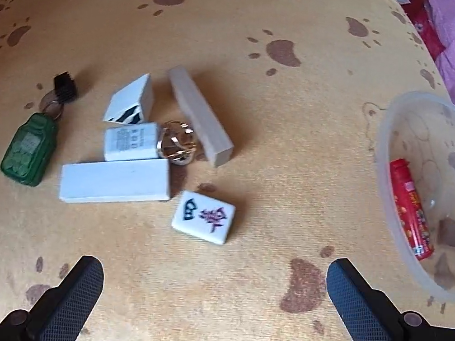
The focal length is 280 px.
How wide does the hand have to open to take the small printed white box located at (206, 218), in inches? 1.6 in
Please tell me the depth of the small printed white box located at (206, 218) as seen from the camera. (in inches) 7.8 in
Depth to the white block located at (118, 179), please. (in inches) 8.2 in
